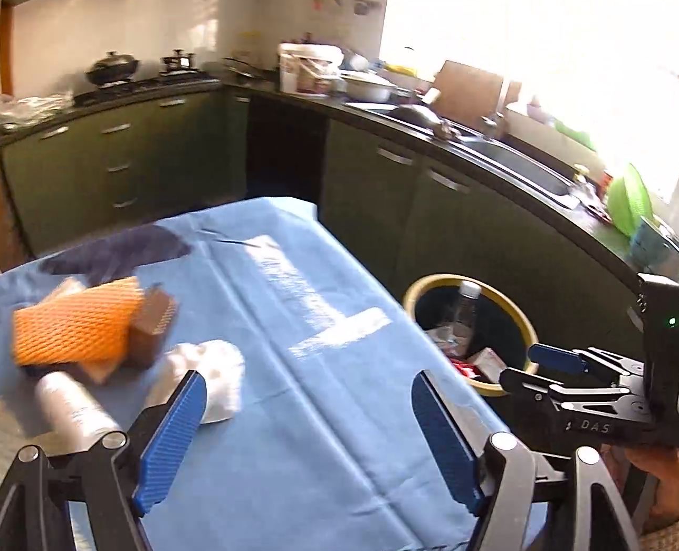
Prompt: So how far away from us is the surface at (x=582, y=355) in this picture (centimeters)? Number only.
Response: 23.1

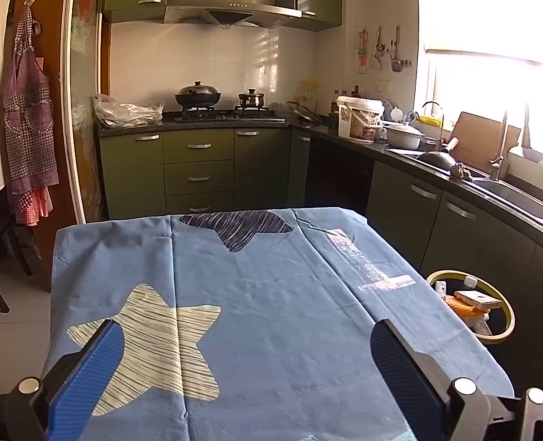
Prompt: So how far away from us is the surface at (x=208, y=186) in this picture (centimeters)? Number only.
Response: 200.1

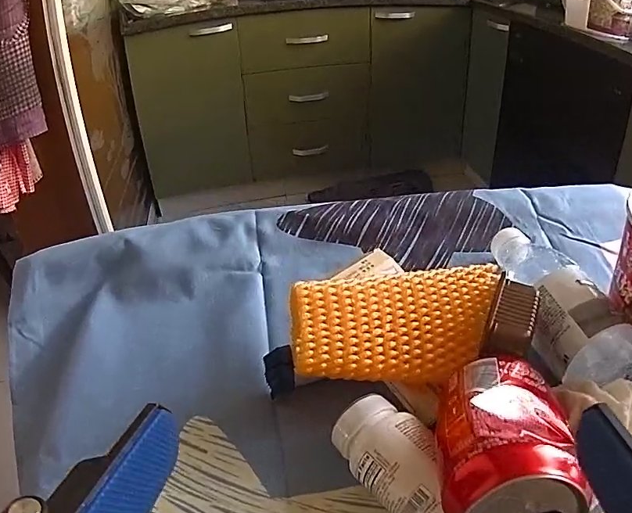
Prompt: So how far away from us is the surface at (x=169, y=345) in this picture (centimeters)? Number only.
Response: 35.2

